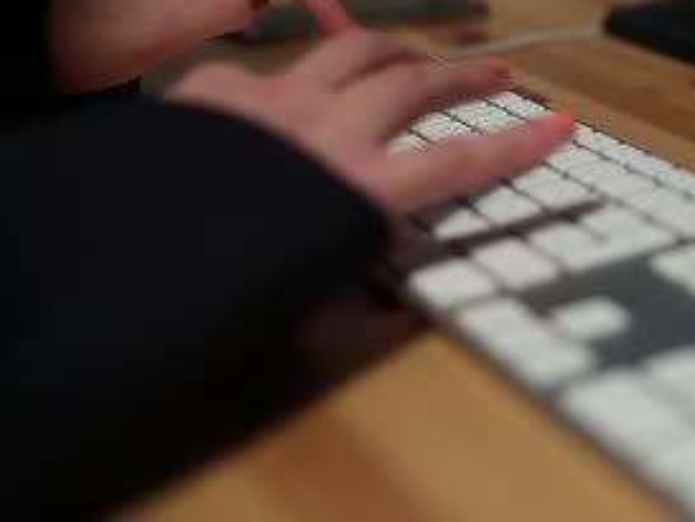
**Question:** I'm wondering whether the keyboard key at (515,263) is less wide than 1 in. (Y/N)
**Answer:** Y

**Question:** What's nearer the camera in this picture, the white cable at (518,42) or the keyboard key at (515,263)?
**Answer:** keyboard key

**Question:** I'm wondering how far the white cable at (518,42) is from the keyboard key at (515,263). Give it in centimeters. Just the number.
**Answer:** 35.1

